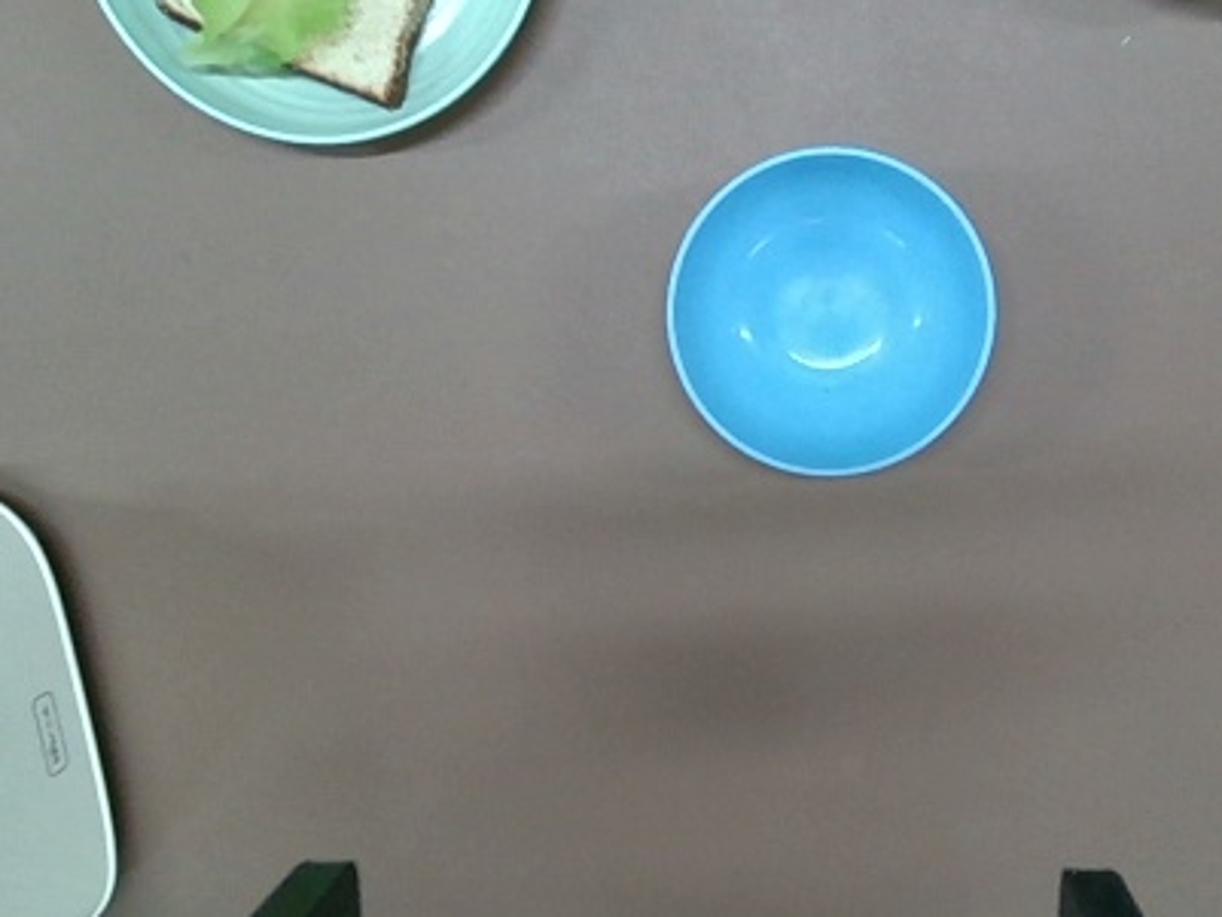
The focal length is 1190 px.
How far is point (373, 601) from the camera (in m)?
0.563
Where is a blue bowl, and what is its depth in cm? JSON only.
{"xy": [830, 300], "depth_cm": 52.4}
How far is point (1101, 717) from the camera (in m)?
0.567
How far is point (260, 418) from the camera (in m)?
0.548
